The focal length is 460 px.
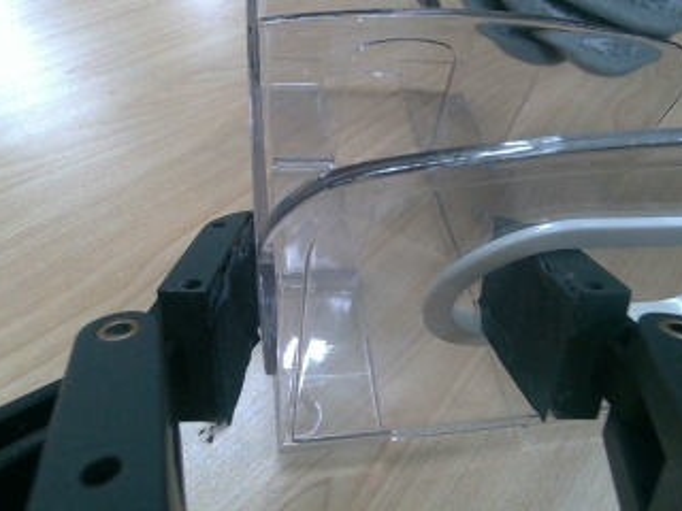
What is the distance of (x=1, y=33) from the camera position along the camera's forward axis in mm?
315

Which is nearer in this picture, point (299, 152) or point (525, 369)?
point (525, 369)

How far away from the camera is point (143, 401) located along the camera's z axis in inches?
2.35

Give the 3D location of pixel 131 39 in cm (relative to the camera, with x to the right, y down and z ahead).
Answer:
(-14.9, -15.4, 32.8)

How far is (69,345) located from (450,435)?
0.524 feet

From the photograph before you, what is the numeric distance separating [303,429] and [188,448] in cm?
4.3

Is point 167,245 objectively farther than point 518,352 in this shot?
Yes

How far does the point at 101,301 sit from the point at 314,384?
0.330ft

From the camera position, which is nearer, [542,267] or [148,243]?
[542,267]

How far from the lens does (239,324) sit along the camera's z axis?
0.090 m

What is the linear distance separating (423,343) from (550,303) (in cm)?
13.1

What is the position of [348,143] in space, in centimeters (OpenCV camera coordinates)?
(0.5, -6.7, 27.8)

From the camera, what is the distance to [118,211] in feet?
0.768

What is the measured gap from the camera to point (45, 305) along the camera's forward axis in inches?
7.84

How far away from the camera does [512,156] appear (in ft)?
0.269

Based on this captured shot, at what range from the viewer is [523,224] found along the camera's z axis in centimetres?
9.0

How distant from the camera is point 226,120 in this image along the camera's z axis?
0.937 ft

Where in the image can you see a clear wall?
[339, 265]
